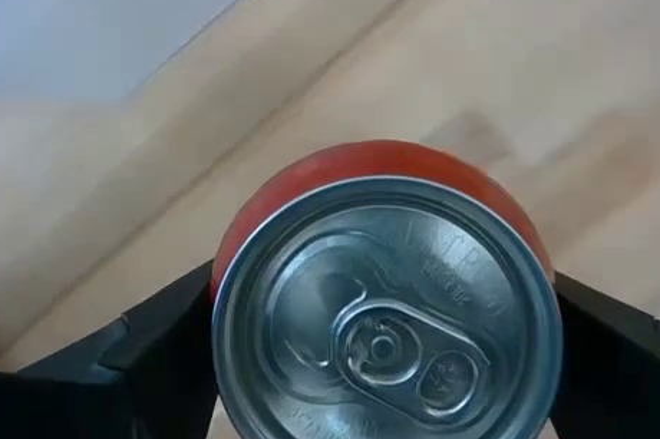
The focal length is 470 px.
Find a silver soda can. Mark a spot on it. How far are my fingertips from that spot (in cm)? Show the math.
Where the fingertips would meet: at (374, 279), depth ≈ 11.0 cm
Silver soda can: at (389, 337), depth ≈ 7.9 cm
Forward = object depth − fingertip depth = 7.9 − 11.0 = -3.1 cm
Right of the fingertips ≈ 0.0 cm
Down from the fingertips ≈ 0.5 cm
Distance = √(forward² + right² + down²) = √((-3.1)² + 0.0² + 0.5²) = 3.1 cm
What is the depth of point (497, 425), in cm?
7.8
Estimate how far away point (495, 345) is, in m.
0.078
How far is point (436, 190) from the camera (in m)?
0.076
